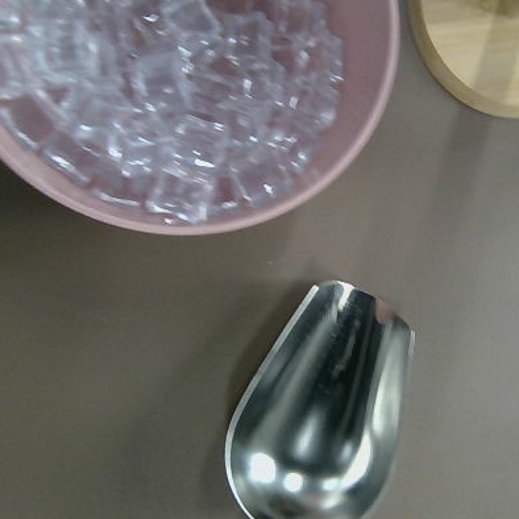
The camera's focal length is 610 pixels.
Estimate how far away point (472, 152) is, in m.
0.439
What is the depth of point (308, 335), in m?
0.375
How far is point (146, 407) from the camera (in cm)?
36.0
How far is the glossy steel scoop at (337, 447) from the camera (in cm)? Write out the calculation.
Real size ≈ 10.2 cm
Edge pixels: (240, 401), (391, 473)
Apparent size = √((391 − 240)² + (473 − 401)²) = 167 px
Depth = focal length × real size / apparent size = 610 × 10.2 / 167 = 37.3 cm
